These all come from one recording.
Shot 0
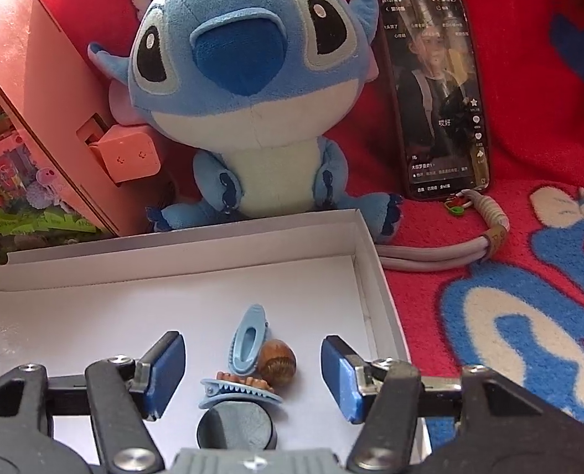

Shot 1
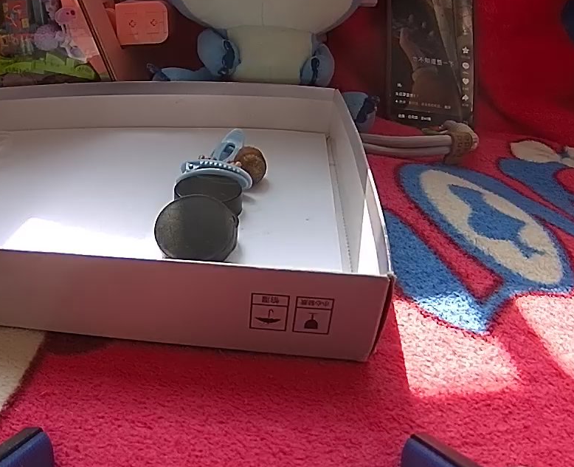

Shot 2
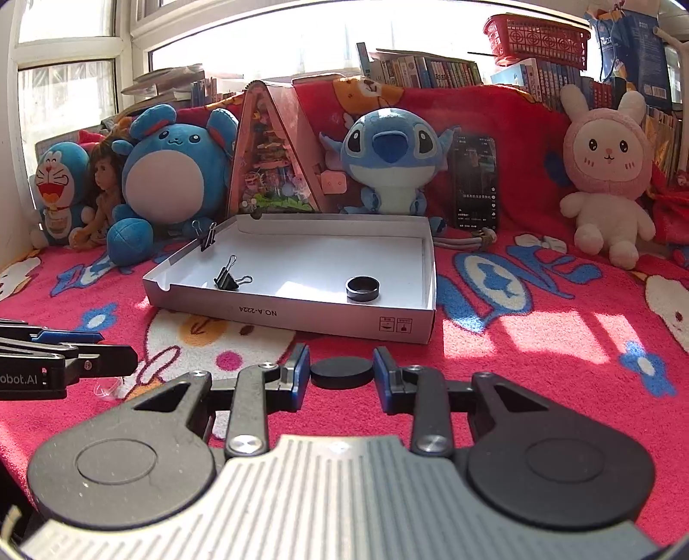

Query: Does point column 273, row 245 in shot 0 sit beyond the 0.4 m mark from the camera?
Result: no
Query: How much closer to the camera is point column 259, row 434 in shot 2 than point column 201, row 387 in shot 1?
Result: 0.105 m
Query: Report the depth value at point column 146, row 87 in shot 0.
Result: 0.212 m
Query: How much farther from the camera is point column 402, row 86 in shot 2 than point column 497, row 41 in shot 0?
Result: 0.237 m
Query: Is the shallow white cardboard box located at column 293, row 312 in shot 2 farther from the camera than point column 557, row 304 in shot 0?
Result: yes
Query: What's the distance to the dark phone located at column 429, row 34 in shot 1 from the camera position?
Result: 0.422 m
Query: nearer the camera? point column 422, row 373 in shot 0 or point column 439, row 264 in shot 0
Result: point column 422, row 373 in shot 0
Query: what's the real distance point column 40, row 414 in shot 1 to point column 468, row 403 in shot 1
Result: 0.137 m
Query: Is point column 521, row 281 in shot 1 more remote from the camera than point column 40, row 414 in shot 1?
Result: yes
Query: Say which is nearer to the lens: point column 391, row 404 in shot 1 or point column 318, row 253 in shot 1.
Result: point column 391, row 404 in shot 1
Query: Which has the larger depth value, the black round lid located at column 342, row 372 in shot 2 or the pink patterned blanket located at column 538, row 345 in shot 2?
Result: the pink patterned blanket
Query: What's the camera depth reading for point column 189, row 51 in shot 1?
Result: 0.387 m
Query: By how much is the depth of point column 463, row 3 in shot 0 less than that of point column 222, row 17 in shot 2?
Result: 0.343 m
